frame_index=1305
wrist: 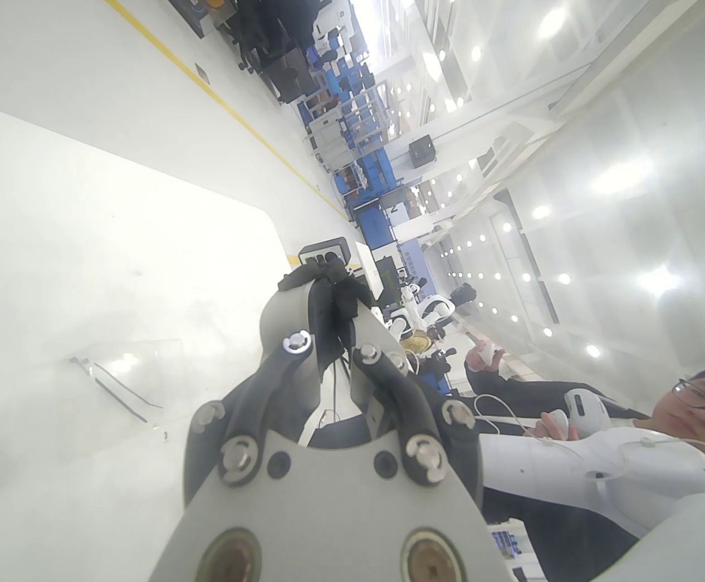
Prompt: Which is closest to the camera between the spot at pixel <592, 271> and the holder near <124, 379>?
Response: holder near <124, 379>

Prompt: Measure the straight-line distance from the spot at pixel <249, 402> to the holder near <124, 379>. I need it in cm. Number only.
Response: 30.5

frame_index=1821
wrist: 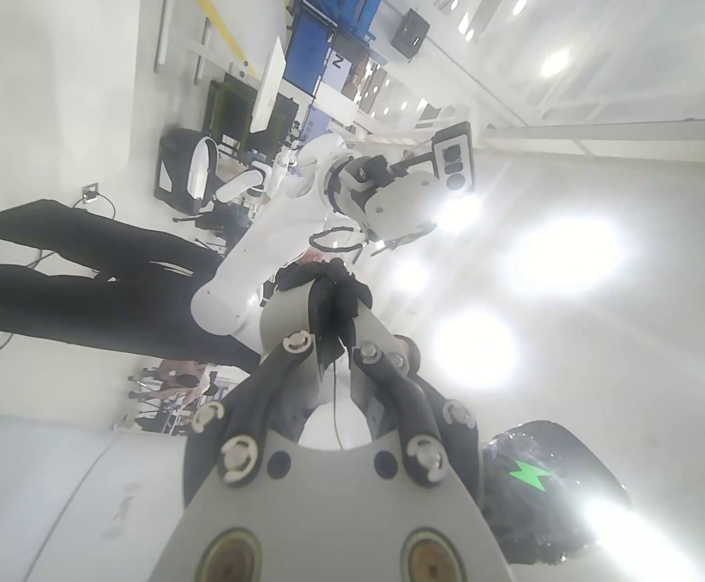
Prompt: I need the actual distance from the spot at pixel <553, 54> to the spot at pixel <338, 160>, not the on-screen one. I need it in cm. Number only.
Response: 695.0

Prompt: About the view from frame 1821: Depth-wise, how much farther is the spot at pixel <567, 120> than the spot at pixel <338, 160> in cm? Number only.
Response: 440.2

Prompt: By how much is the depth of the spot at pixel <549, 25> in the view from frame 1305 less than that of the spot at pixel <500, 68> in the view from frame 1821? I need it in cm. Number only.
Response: 95.7

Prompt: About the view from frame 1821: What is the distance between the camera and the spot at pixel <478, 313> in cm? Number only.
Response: 516.8

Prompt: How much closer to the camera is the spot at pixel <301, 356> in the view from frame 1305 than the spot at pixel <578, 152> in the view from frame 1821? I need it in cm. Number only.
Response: 452.0

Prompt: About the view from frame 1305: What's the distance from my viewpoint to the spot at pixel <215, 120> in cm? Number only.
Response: 190.4

